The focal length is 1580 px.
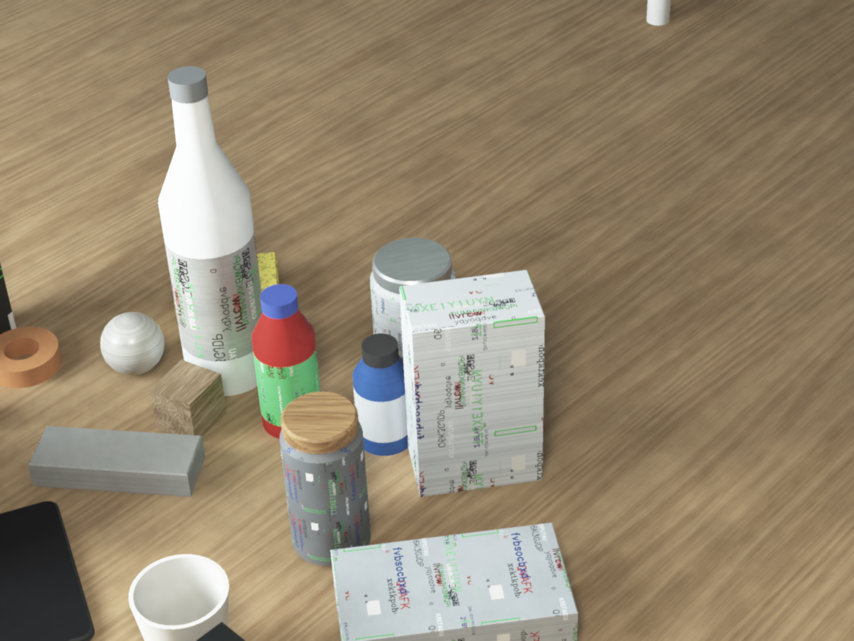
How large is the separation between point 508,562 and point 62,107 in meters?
0.902

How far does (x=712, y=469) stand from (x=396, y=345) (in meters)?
0.281

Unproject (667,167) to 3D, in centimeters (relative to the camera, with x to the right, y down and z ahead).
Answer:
(25.4, -16.2, 167.8)

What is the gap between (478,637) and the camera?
1.147 m

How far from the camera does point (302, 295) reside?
1521mm

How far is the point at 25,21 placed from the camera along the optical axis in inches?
78.53

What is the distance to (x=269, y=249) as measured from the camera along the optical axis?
1583 millimetres

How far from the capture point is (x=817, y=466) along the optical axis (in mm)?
1311

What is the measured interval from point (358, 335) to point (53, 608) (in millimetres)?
401

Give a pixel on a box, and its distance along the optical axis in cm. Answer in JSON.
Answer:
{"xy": [473, 382], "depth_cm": 123.2}

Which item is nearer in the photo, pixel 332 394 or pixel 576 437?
pixel 332 394

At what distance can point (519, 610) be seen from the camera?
45.25 inches

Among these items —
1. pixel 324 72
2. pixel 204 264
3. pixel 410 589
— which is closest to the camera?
pixel 410 589

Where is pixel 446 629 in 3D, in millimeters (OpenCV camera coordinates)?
(14, 222, 1138)

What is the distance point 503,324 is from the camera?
120.2 centimetres

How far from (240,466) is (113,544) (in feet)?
0.421

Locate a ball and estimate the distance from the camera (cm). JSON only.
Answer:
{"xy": [132, 343], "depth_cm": 139.7}

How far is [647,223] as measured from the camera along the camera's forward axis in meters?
1.597

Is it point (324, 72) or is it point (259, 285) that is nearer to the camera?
point (259, 285)
